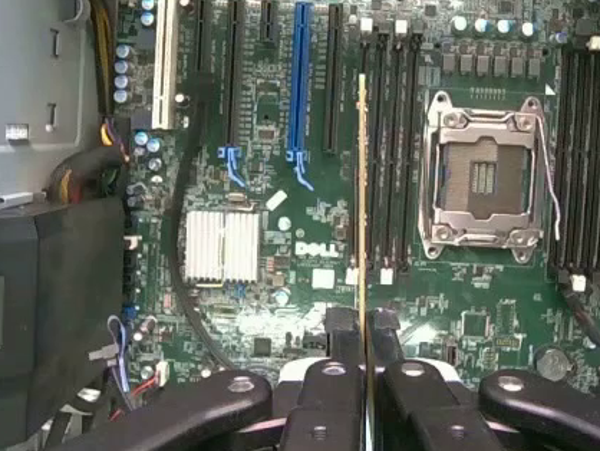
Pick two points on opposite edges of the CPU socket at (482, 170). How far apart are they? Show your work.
Actual span ≈ 8.4 cm
Endpoints: (479, 245), (486, 109)
Span in the image = √((486 − 479)² + (245 − 109)²) = 136 px
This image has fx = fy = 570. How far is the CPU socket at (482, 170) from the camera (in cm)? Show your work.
Distance = focal length × actual span / span in the image = 570 × 8.4 / 136 = 35.2 cm
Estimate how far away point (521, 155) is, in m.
0.347
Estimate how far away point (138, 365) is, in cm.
35.7
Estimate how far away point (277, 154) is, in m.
0.352
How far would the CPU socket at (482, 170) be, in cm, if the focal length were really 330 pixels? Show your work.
Distance = focal length × actual span / span in the image = 330 × 8.4 / 136 = 20.4 cm
